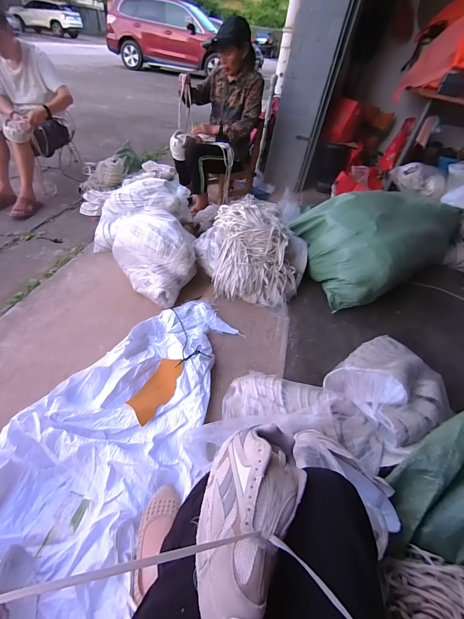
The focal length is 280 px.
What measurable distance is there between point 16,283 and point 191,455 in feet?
4.292

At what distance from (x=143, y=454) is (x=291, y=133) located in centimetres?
246.7

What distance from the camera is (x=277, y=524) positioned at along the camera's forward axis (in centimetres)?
39.0

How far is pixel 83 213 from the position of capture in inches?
78.47

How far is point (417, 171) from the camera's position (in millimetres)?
1962

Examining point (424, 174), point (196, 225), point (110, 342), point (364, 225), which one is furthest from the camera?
point (424, 174)

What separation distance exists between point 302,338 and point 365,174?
1.824 meters

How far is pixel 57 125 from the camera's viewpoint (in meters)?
1.966

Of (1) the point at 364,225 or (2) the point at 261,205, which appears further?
(2) the point at 261,205

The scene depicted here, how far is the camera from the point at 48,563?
65.2 centimetres

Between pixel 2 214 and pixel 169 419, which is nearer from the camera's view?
pixel 169 419

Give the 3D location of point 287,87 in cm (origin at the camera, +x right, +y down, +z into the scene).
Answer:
(40.5, -165.2, 205.3)

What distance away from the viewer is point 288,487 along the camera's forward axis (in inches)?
16.54

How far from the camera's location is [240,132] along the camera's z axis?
1737 millimetres

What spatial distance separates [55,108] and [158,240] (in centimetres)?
156.6

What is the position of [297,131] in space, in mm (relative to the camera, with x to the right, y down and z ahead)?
(517, -1441, 2248)

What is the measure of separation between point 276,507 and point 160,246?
1.086 metres

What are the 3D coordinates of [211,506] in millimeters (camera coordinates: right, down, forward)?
(-32, 279, 414)

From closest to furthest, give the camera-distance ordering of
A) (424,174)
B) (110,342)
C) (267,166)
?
(110,342) < (424,174) < (267,166)

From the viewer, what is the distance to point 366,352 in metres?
1.089

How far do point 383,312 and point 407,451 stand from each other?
842 mm

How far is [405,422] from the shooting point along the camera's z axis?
2.588 feet

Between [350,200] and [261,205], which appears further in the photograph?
[261,205]
